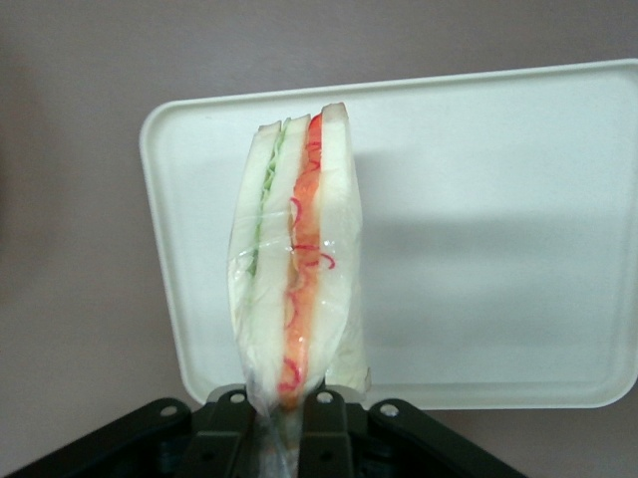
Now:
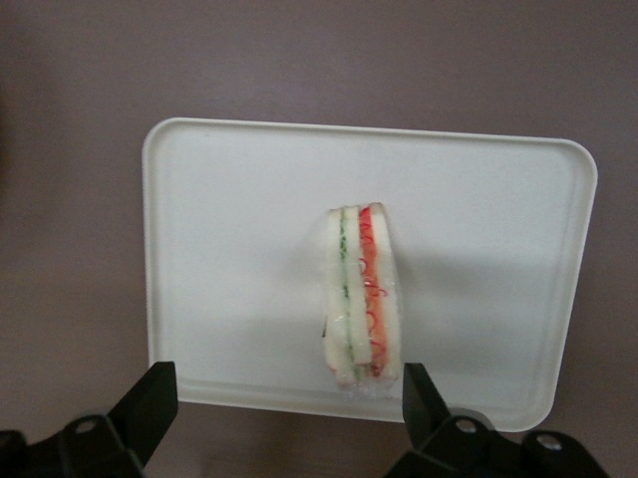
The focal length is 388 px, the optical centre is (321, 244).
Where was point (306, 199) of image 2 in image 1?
hidden
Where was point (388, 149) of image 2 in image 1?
[415, 104]
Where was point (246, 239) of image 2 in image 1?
hidden
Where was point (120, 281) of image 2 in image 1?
[138, 291]
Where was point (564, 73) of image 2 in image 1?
out of view
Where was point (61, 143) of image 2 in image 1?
[54, 150]
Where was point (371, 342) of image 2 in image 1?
moved
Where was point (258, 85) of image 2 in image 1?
[257, 51]
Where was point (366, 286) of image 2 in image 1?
moved
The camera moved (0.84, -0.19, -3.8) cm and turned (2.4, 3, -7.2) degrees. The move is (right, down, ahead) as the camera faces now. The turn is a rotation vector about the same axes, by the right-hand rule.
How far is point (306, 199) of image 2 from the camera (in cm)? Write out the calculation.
In image 1: hidden, so can't triangulate
Depth ~ 33.9 cm
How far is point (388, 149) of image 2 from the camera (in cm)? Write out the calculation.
In image 1: (415, 104)
Lens distortion: small
With the camera's turn undone = (415, 104) rotated by (-2.4, -3, 7.2) degrees = (408, 135)
Parallax in x = 408 - 388 = 20 px
Pixels from centre = 408 - 321 = 87 px
Depth = (focal length * move right - pixels from centre * move ahead) / parallax = (388 * 0.84 - 87 * (-3.8)) / 20 = (325.92 - (-330.6)) / 20 = 656.52 / 20 = 32.8 cm
